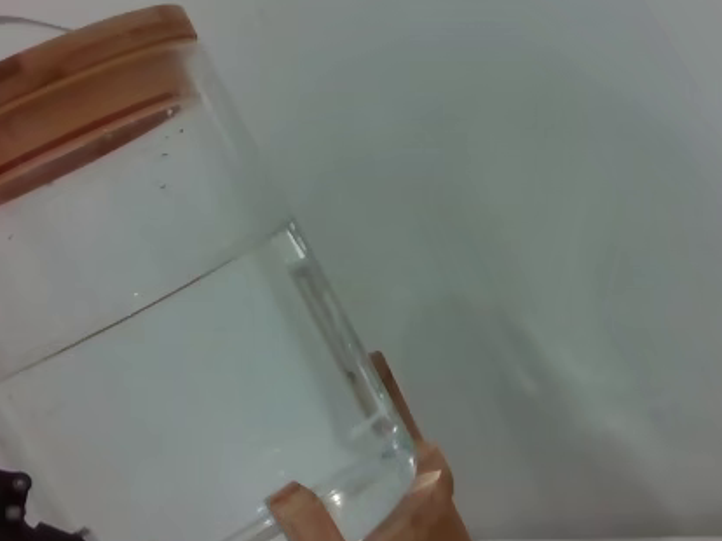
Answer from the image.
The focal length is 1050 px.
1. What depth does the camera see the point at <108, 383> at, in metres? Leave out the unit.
0.399
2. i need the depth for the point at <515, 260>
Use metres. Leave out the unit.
0.509
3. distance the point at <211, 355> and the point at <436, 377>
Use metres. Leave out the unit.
0.212
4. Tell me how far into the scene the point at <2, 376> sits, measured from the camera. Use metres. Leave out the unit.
0.407
